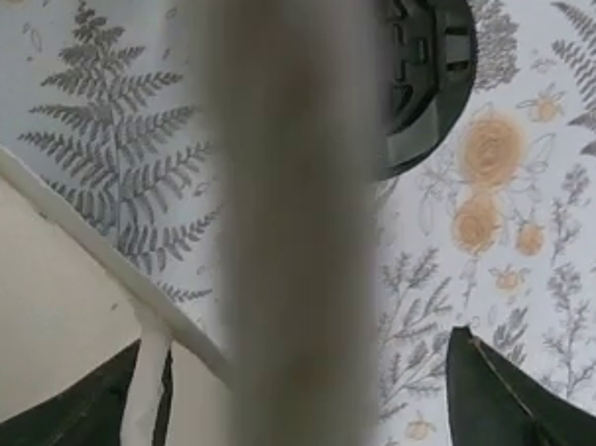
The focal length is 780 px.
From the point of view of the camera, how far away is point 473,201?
0.425m

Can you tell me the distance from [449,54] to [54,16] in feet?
0.575

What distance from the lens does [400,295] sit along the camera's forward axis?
41.8 centimetres

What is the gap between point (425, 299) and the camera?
424 mm

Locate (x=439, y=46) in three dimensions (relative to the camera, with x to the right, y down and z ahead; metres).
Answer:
(0.050, -0.062, 0.273)

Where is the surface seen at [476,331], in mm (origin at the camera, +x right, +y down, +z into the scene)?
(102, 62, 438)

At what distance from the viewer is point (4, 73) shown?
0.337m

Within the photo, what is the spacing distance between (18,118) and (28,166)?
0.021 metres

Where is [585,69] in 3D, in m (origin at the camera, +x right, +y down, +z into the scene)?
(0.163, -0.087, 0.438)

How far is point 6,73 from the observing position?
13.27 inches

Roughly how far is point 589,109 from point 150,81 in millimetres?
250

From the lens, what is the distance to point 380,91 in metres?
0.273

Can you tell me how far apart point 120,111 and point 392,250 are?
0.157 metres

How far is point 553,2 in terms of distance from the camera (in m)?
0.425

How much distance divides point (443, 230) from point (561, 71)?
11.3cm

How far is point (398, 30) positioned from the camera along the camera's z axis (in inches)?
10.64

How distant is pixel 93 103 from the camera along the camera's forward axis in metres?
0.351
